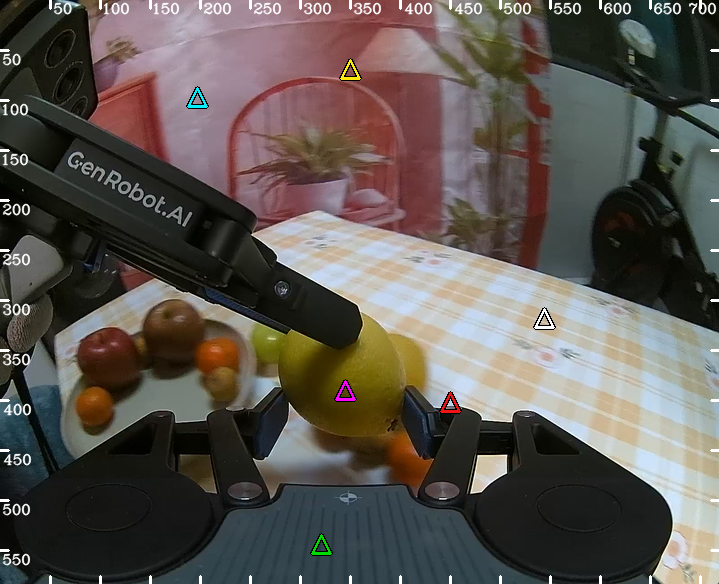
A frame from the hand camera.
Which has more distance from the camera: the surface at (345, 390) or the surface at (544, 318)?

The surface at (544, 318)

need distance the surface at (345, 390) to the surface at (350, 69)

Roughly 73.6cm

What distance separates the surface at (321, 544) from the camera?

Roughly 4.5cm

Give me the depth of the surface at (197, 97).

Roughly 55.3cm

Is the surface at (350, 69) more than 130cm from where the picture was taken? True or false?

False

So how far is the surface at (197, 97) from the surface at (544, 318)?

Roughly 74.3cm

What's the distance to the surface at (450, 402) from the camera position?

Roughly 24.5cm

